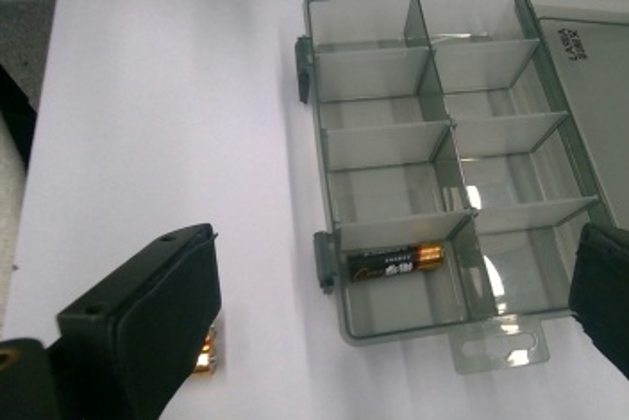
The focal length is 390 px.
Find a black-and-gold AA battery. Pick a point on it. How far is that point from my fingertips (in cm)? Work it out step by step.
Where the fingertips would meet: at (389, 237), depth ≈ 11.2 cm
Black-and-gold AA battery: at (386, 263), depth ≈ 19.6 cm
Ahead = object depth - fingertip depth = 19.6 - 11.2 = 8.4 cm
Right of the fingertips ≈ 0.5 cm
Down from the fingertips ≈ 1.8 cm
Distance = √(ahead² + right² + down²) = √(8.4² + 0.5² + 1.8²) = 8.6 cm
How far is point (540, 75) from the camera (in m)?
0.22
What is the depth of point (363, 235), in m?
0.19
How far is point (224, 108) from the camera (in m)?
0.24
